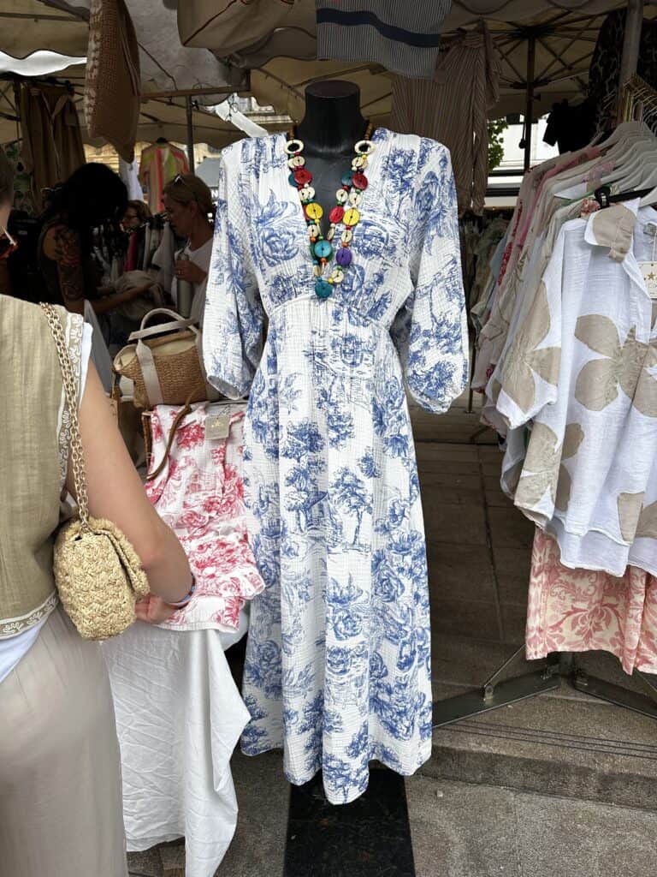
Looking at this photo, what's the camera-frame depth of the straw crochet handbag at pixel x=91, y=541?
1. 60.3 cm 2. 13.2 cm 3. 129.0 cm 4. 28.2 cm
3
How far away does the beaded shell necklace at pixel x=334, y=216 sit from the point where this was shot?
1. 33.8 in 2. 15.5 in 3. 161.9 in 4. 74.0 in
4
